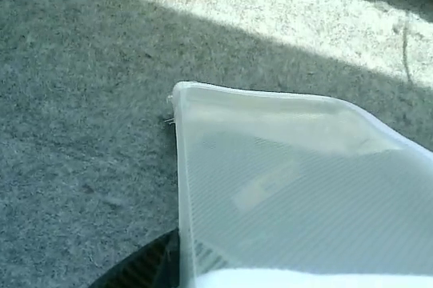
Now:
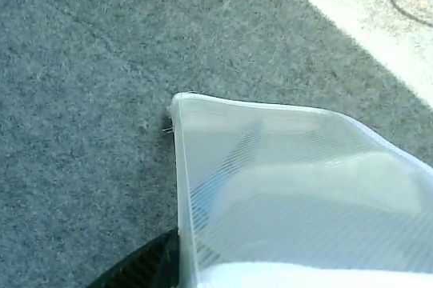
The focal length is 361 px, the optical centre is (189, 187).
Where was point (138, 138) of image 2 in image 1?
out of view
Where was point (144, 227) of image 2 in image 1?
[33, 264]
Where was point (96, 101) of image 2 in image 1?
out of view
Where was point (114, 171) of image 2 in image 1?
out of view
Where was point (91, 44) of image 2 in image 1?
out of view
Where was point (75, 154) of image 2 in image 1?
out of view
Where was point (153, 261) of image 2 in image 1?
on the gripper
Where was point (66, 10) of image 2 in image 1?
out of view
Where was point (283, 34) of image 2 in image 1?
[90, 42]
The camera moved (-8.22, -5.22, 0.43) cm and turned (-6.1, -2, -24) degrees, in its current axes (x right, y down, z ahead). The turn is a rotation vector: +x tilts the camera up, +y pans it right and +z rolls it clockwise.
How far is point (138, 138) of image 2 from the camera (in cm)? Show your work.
Match in image 1: out of view, so can't triangulate
Depth by eye ≈ 27.9 cm
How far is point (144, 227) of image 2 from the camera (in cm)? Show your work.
Match in image 1: (33, 264)
Lens distortion: small
Without the rotation = (33, 264) rotated by (6.1, 2, 24) degrees = (39, 159)
Shift in x = 39 - 144 = -105 px
Pixels from centre = 39 - 189 = -150 px
Depth = (focal length * move right - pixels from centre * move ahead) / shift = (361 * (-8.22) - (-150) * 0.43) / (-105) = (-2967.42 - (-64.5)) / (-105) = -2902.92 / (-105) = 27.6 cm
